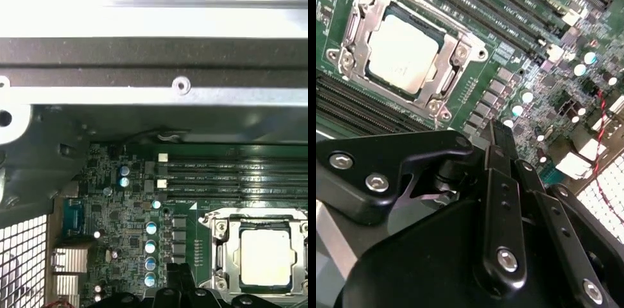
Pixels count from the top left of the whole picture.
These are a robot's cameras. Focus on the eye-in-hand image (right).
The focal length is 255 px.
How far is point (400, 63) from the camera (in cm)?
17.9
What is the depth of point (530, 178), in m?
0.118
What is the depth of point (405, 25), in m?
0.166
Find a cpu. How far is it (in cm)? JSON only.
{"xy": [400, 53], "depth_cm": 17.5}
